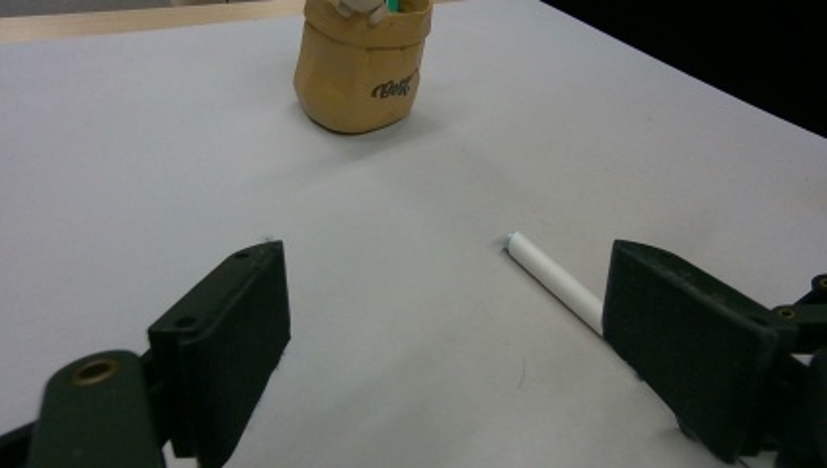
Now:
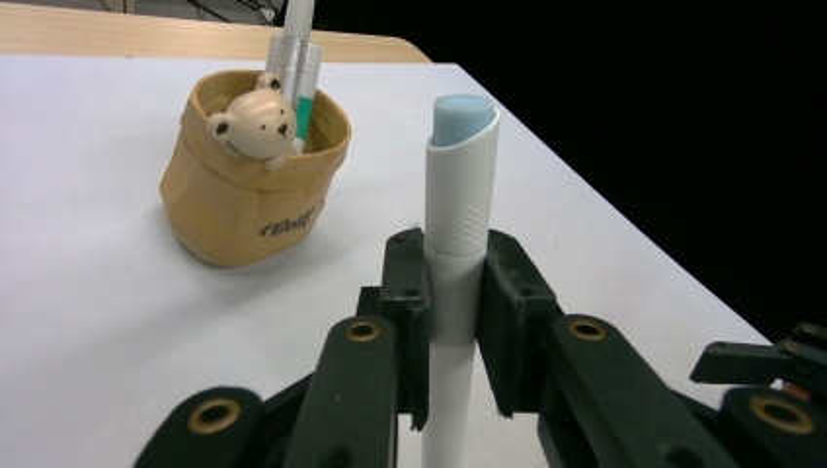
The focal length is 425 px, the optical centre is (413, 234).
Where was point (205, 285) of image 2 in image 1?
[336, 146]
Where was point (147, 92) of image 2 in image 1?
[272, 39]
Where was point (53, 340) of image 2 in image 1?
[242, 174]
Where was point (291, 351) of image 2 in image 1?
[408, 184]
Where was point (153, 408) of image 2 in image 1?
[313, 211]
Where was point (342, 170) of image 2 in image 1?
[431, 75]
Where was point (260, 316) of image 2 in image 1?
[380, 164]
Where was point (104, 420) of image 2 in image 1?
[282, 216]
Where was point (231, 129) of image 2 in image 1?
out of view
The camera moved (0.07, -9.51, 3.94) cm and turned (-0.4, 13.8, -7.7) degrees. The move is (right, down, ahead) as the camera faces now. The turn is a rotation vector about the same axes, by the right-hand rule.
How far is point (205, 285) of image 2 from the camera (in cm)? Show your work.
Match in image 1: (336, 146)
Lens distortion: small
With the camera's turn undone = (336, 146) rotated by (0.4, -13.8, 7.7) degrees = (237, 119)
Parallax in y = 119 - 285 = -166 px
Pixels from centre = 119 - 234 = -115 px
Depth = (focal length * move down - pixels from centre * move ahead) / parallax = (425 * (-9.51) - (-115) * 3.94) / (-166) = (-4041.75 - (-453.1)) / (-166) = -3588.65 / (-166) = 21.6 cm
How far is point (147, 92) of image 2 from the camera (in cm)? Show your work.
Match in image 1: (272, 39)
Lens distortion: small
With the camera's turn undone = (272, 39) rotated by (0.4, -13.8, 7.7) degrees = (178, -13)
Parallax in y = -13 - 92 = -105 px
Pixels from centre = -13 - 234 = -247 px
Depth = (focal length * move down - pixels from centre * move ahead) / parallax = (425 * (-9.51) - (-247) * 3.94) / (-105) = (-4041.75 - (-973.18)) / (-105) = -3068.57 / (-105) = 29.2 cm
